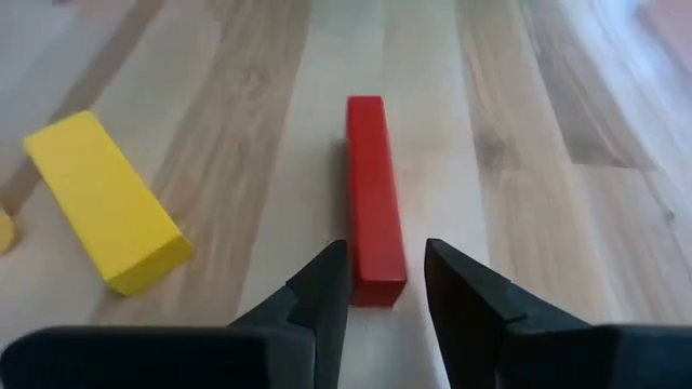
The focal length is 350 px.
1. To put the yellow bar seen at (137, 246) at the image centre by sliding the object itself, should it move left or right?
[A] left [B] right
B
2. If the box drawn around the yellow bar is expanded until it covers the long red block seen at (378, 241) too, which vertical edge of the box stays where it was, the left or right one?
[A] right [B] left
B
